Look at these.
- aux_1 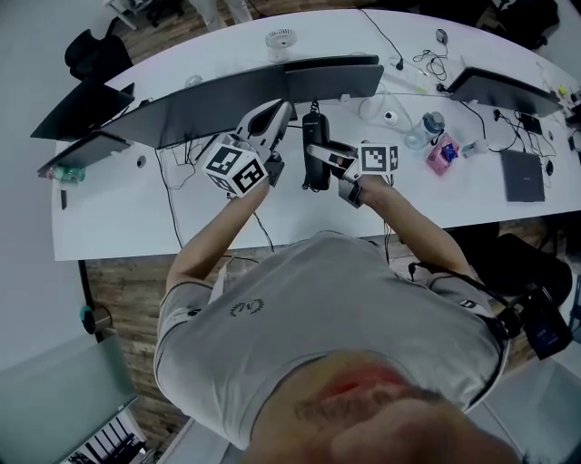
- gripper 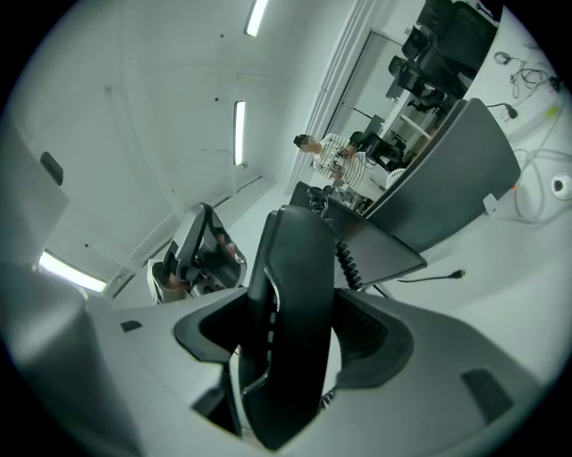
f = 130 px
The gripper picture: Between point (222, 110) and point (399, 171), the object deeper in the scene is point (222, 110).
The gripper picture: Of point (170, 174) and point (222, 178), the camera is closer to point (170, 174).
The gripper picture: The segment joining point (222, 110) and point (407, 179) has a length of 3.06 meters.
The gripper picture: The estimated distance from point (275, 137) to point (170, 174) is 2.73 meters.
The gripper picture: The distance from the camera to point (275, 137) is 3.29 meters.
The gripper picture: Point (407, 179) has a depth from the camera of 0.24 meters.
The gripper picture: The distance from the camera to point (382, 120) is 1.87 meters.
